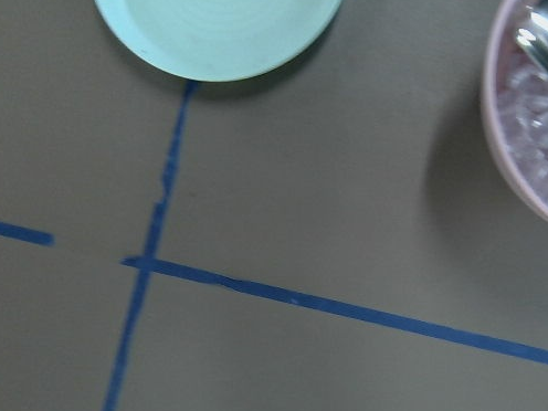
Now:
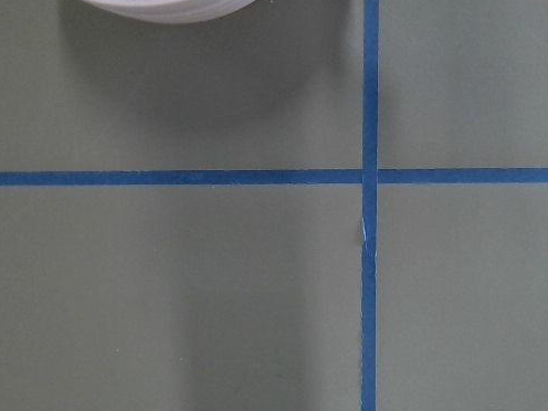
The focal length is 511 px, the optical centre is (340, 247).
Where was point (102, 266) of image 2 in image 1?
out of view
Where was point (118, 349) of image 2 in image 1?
out of view
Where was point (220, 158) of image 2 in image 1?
[547, 339]
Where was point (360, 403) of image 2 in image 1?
out of view
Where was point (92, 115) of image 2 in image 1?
[435, 270]
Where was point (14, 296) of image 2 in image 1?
out of view
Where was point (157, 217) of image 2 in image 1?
[474, 378]
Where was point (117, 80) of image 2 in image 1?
[467, 243]
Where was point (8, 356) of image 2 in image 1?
out of view
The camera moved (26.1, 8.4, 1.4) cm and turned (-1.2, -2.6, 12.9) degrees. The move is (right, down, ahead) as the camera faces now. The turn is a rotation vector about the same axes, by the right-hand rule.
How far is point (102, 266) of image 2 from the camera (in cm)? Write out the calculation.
Match in image 1: out of view, so can't triangulate
Estimated depth ≈ 36.1 cm
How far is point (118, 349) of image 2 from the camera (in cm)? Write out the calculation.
Match in image 1: out of view, so can't triangulate
Estimated depth ≈ 36.2 cm
